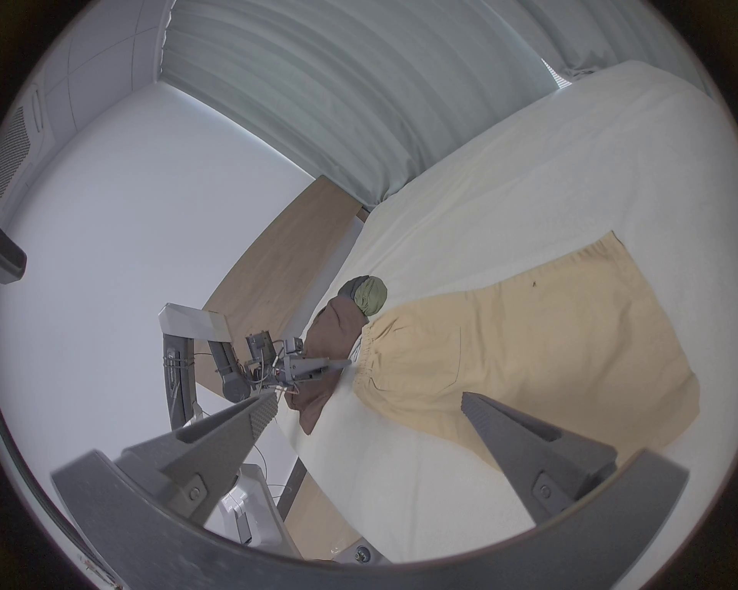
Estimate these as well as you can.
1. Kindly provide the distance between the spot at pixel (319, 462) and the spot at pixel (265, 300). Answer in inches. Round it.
31 inches
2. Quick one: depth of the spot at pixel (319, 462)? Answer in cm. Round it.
36 centimeters
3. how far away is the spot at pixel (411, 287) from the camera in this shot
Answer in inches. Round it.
19 inches
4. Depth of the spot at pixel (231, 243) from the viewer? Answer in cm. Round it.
95 centimeters
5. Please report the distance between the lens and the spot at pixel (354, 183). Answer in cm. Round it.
133 centimeters
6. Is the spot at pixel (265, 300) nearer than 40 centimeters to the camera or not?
Nope
